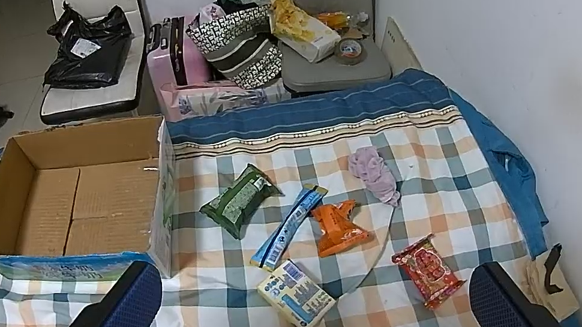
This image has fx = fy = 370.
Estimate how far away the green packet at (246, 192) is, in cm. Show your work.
Actual span ≈ 11.3 cm
Edges: (219, 225), (264, 172)
Apparent span = √((264 - 219)² + (225 - 172)²) = 70 px
Depth = focal length × actual span / apparent span = 370 × 11.3 / 70 = 59.7 cm
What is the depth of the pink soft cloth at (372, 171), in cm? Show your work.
Actual span ≈ 11.2 cm
Edges: (354, 152), (399, 198)
Apparent span = √((399 - 354)² + (198 - 152)²) = 64 px
Depth = focal length × actual span / apparent span = 370 × 11.2 / 64 = 64.8 cm
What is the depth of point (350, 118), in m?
0.729
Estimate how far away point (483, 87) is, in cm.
82.6
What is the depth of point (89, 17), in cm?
126.4
